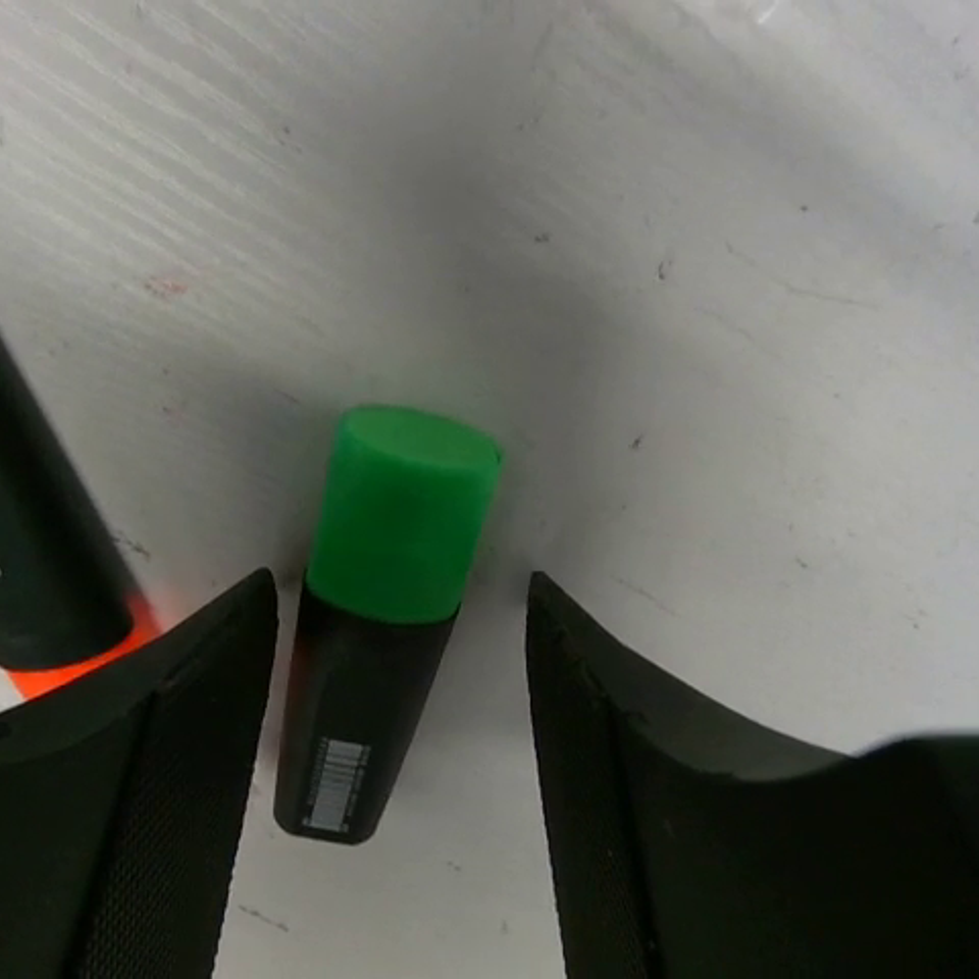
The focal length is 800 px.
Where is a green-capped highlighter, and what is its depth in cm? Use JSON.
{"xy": [413, 474], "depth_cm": 12.0}
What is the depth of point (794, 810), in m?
0.04
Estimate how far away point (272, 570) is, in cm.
14.9
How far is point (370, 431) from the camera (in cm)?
12.2
